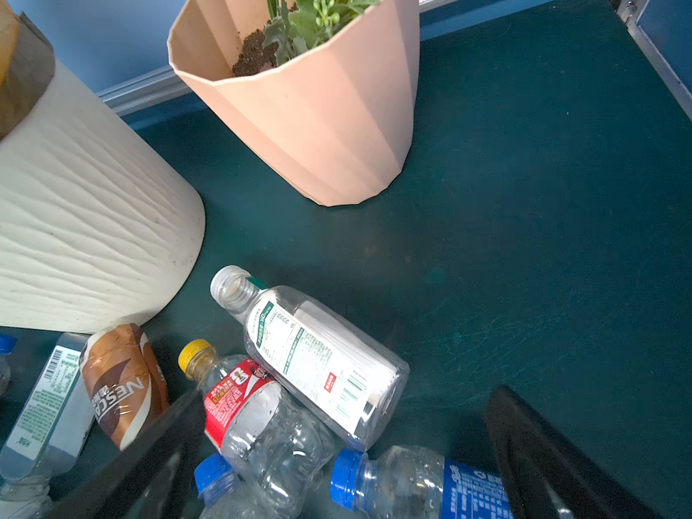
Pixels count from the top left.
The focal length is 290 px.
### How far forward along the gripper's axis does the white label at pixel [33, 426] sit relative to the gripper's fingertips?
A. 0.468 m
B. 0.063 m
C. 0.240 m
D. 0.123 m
D

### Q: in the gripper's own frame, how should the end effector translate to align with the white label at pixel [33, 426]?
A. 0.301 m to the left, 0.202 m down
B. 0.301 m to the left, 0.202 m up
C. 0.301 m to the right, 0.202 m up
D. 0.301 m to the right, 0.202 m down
A

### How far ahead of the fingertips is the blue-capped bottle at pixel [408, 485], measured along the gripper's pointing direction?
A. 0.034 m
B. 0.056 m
A

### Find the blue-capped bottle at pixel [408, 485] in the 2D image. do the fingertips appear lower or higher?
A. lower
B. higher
B

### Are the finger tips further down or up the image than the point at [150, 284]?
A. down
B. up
A

